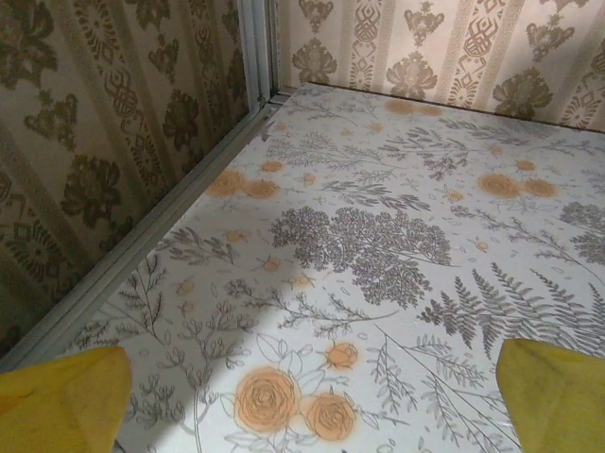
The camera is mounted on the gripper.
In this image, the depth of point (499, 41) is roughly 440 millimeters.
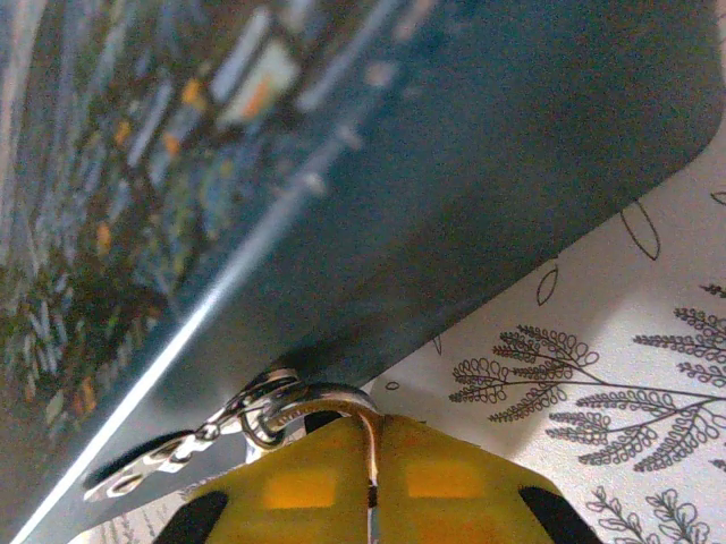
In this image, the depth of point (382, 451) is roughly 74 millimeters.
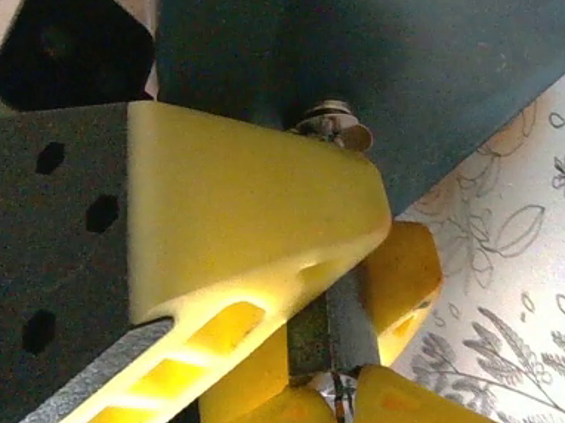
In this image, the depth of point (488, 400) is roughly 142 millimeters.
